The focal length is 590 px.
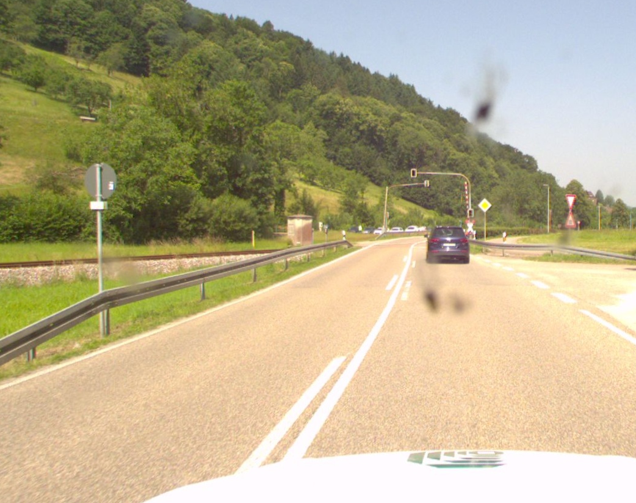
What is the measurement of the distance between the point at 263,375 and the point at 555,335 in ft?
13.5

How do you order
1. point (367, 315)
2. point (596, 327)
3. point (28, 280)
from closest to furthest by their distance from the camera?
point (596, 327), point (367, 315), point (28, 280)

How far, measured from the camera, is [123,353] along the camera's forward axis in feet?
27.7

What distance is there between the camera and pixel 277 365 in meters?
7.09

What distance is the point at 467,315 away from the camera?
1015 centimetres

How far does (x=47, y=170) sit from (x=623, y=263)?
81993mm

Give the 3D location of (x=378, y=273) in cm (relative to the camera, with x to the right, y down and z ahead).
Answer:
(219, 74, 2032)

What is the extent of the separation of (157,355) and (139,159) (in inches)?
1871

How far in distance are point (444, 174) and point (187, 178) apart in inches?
1148

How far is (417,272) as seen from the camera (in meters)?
20.2

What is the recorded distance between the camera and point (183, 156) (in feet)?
215

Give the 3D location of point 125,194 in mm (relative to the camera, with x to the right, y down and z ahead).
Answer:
(-14889, -4645, 52870)

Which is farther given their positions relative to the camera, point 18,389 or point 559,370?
point 18,389

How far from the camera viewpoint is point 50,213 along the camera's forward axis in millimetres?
53834

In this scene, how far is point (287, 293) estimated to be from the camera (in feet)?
49.9

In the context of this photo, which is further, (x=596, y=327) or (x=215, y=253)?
(x=215, y=253)

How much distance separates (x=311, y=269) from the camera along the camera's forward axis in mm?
22091

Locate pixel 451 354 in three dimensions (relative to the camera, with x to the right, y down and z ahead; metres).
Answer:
(1.64, 1.24, 7.02)

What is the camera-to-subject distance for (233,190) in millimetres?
73934

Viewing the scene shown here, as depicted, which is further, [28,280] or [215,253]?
[215,253]

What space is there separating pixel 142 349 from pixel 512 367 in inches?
200

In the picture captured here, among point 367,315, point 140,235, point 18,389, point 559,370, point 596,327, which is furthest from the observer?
point 140,235

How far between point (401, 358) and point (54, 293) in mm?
16761
